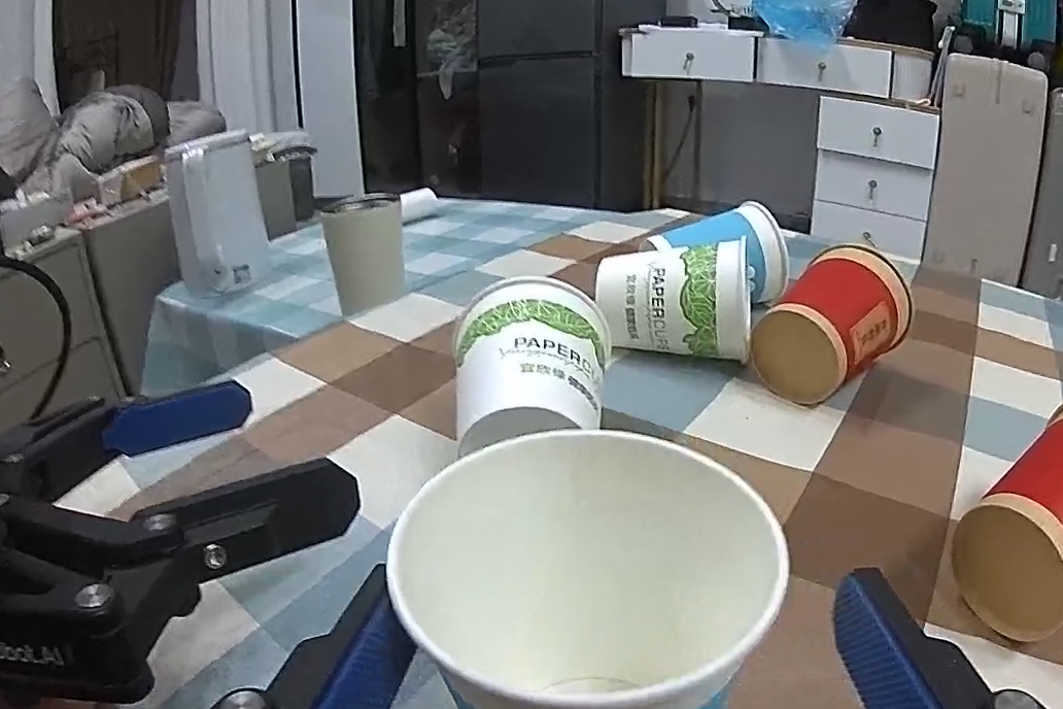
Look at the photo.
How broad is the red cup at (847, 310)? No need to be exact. roughly 0.06 m
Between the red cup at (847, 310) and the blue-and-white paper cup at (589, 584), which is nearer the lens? Looks like the blue-and-white paper cup.
